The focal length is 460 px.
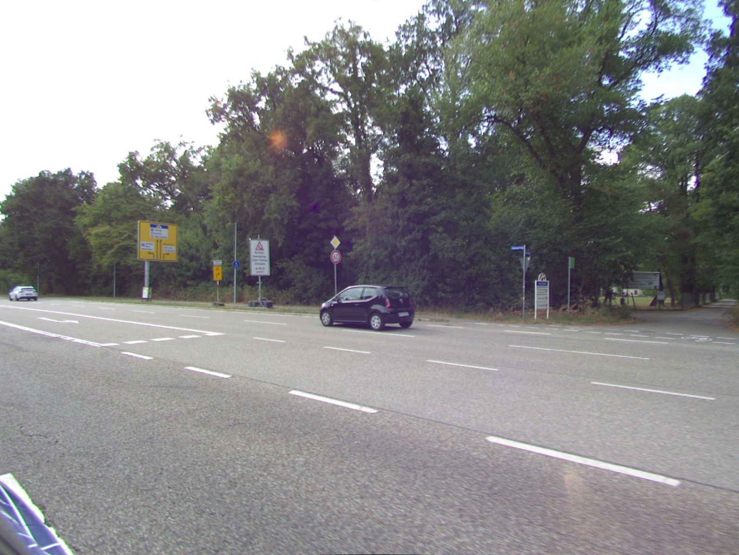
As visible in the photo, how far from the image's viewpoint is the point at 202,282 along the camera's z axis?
43314 millimetres

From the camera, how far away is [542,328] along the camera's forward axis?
16.3 m

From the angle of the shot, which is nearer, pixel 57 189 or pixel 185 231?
pixel 185 231

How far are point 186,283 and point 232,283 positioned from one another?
3.98m

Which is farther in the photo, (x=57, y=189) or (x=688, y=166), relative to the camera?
(x=57, y=189)

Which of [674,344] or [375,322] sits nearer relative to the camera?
[674,344]

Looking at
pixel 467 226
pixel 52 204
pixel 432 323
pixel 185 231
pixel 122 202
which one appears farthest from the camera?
pixel 52 204

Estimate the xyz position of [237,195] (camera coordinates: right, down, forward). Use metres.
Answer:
(-8.71, -5.30, 30.74)

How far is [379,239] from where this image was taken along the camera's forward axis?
25267 mm

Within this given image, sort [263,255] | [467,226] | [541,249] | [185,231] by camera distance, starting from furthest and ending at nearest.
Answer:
[185,231] → [263,255] → [467,226] → [541,249]

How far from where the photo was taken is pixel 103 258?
51493 mm

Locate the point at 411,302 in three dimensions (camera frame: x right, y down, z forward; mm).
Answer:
(1261, 718, 13779)

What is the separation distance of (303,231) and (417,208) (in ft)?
49.8

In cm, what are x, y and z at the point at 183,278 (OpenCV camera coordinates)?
(-1740, 6, 4366)

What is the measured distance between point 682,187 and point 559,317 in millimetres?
47219

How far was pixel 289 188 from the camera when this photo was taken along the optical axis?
102 feet

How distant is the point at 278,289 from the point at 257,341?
23.7 metres

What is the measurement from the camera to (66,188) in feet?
232

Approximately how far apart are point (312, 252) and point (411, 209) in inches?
474

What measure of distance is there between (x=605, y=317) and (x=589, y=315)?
780 mm

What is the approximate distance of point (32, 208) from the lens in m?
66.5

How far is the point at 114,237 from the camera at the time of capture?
49984 mm

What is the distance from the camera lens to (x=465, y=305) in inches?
958
